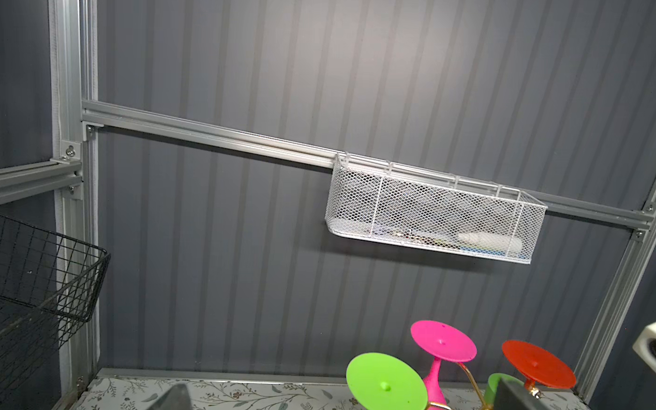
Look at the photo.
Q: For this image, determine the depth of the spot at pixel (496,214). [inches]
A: Somewhere near 21.5 inches.
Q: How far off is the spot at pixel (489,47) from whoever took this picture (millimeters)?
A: It's 596 millimeters away.
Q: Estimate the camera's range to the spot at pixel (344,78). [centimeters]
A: Approximately 58.5 centimeters.
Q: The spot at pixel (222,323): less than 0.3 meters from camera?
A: no
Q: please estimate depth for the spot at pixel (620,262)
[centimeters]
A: It's roughly 75.1 centimeters from the lens.
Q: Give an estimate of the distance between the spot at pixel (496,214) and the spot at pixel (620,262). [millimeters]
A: It's about 498 millimeters.
